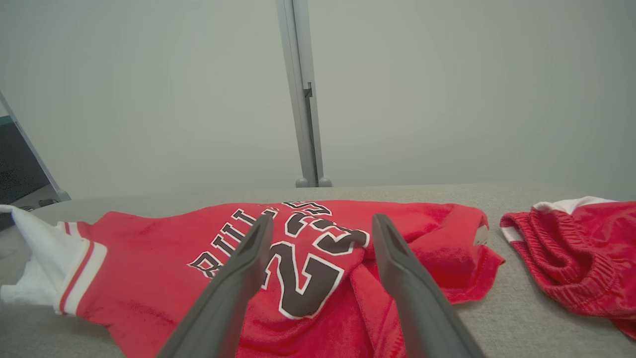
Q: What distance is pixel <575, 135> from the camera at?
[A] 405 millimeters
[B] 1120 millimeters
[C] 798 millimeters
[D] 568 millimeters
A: D
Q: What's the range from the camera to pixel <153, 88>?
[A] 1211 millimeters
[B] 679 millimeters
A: B
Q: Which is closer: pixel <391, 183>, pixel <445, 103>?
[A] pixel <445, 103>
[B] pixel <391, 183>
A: A
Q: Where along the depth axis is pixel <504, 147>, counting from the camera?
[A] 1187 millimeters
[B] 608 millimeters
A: B
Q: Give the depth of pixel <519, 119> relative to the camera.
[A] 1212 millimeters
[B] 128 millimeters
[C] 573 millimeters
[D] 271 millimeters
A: C
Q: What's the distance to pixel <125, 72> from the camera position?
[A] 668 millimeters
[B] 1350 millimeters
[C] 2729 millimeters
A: A
